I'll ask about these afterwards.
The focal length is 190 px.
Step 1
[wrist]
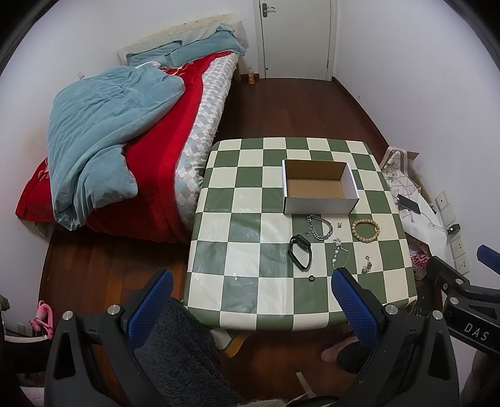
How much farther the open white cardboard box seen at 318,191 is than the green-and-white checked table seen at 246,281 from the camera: 106 millimetres.
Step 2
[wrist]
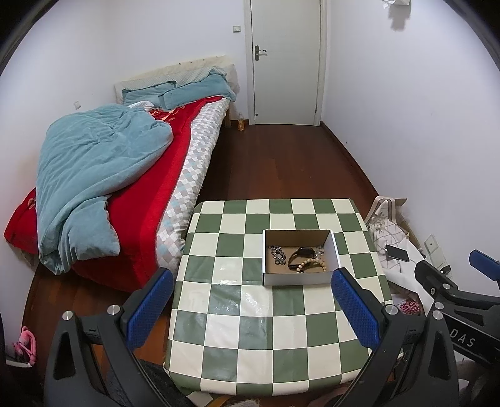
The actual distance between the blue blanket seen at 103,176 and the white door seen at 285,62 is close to 2150 millimetres.
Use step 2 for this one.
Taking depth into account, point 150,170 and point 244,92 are 1791 millimetres apart.
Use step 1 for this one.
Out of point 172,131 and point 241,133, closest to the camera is point 172,131.
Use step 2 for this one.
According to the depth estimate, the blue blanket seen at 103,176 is 541 millimetres from the camera.
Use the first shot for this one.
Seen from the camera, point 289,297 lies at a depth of 366 millimetres.
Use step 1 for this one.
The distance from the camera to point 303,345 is 637 millimetres.
